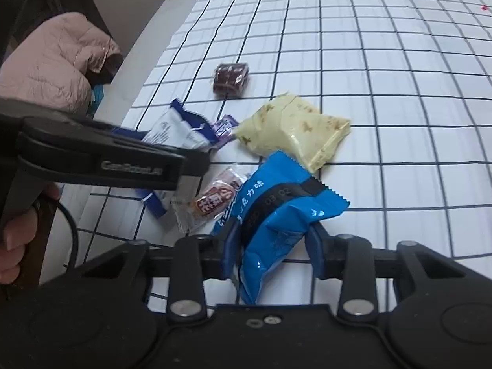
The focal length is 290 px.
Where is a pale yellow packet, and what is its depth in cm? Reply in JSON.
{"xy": [293, 131], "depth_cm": 20.2}
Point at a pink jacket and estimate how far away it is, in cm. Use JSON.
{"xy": [56, 61], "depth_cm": 65.5}
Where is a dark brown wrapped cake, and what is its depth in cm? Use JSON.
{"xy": [231, 78], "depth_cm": 27.8}
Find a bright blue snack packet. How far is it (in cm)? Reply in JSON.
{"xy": [280, 222], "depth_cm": 12.7}
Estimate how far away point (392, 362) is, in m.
0.040
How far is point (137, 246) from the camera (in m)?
0.084
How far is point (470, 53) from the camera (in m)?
0.280
